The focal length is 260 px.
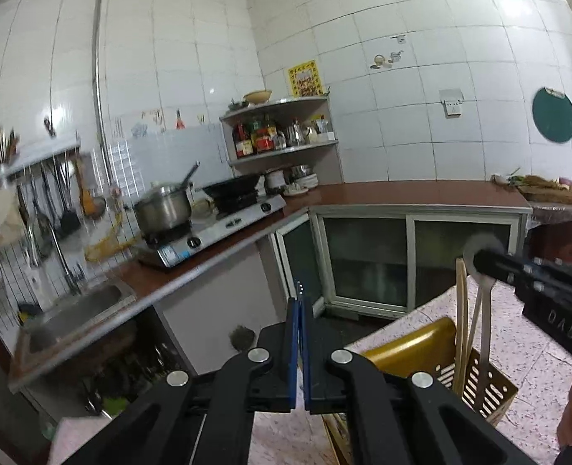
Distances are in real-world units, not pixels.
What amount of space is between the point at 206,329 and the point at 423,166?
151.6cm

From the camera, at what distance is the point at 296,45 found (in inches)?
62.72

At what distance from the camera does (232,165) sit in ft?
5.59

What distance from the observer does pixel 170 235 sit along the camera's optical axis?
3.271 feet

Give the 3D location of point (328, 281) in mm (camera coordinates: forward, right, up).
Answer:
(1488, 251, -289)

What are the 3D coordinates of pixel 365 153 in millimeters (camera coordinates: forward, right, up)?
(1648, 537, 543)

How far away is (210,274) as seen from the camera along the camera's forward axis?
969 mm

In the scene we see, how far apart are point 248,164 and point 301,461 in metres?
1.73

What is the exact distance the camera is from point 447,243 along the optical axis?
100.6 centimetres

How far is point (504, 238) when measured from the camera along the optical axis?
800mm

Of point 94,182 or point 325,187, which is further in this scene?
point 325,187

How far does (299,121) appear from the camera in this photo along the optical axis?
5.828 ft

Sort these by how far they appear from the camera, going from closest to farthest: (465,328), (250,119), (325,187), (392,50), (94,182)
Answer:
(465,328) < (94,182) < (392,50) < (250,119) < (325,187)

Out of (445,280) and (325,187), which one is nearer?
(445,280)

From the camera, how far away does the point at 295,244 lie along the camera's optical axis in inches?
51.76

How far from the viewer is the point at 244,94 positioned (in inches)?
68.64

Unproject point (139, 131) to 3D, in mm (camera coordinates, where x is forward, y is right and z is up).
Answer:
(1167, -803, 552)

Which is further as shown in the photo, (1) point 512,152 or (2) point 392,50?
(2) point 392,50

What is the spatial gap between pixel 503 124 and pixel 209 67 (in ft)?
6.31

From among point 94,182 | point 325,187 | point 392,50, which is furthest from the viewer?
point 325,187

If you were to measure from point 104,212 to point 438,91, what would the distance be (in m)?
1.95

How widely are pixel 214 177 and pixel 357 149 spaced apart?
0.98 m

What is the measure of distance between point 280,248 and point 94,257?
0.92 meters
